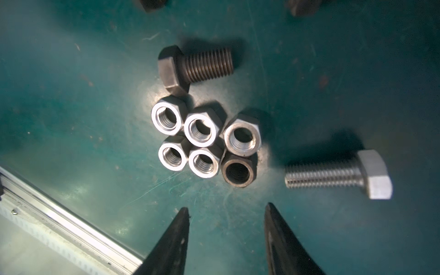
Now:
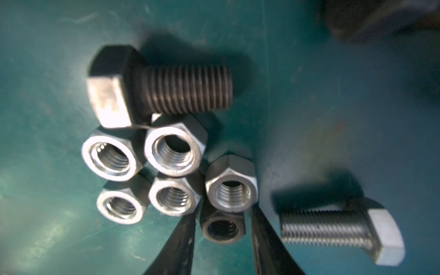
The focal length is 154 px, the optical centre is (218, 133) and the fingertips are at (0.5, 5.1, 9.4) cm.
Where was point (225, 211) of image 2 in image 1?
[238, 155]
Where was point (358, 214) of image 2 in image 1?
[353, 160]
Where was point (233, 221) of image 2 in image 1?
[244, 164]
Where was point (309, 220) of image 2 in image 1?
[308, 168]
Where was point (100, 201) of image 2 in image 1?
[161, 150]
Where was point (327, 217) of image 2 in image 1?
[324, 164]
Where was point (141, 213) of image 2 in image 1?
[184, 161]
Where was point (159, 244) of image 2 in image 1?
[195, 199]
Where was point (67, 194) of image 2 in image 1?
[138, 154]
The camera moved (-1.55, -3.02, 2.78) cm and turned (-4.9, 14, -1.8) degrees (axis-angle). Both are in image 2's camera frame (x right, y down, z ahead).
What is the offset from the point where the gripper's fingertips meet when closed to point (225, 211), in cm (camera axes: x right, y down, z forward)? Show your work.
In image 1: (238, 155)
Lens distortion: small
With the camera's turn undone = (238, 155) rotated by (4.9, -14, 1.8) degrees = (200, 142)
Disparity in y = 142 - 211 = -69 px
Pixels from centre = 142 - 133 = 9 px
Depth = (focal length × move down - pixels from centre × move ahead) / disparity = (154 × (-3.02) - 9 × 2.78) / (-69) = (-465.08 - 25.02) / (-69) = -490.1 / (-69) = 7.1 cm
Right of the camera ≈ 0.3 cm
Down from the camera ≈ 3.3 cm
From the fingertips = (right, down, depth) - fingertips = (0.3, 3.3, 7.1) - (0.5, 5.1, 9.4) = (-0.2, -1.8, -2.3) cm
Is that point where the fingertips would close? no
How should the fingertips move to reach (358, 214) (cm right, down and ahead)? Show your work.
In image 1: (353, 160)
Lens distortion: small
With the camera's turn undone = (353, 160) rotated by (4.9, -14, 1.8) degrees = (296, 146)
Disparity in y = 146 - 214 = -68 px
Pixels from centre = 146 - 133 = 13 px
Depth = (focal length × move down - pixels from centre × move ahead) / disparity = (154 × (-3.02) - 13 × 2.78) / (-68) = (-465.08 - 36.14) / (-68) = -501.22 / (-68) = 7.4 cm
Right of the camera ≈ 6.7 cm
Down from the camera ≈ 3.6 cm
From the fingertips = (right, down, depth) - fingertips = (6.7, 3.6, 7.4) - (0.5, 5.1, 9.4) = (6.2, -1.5, -2.0) cm
Is that point where the fingertips would close? no
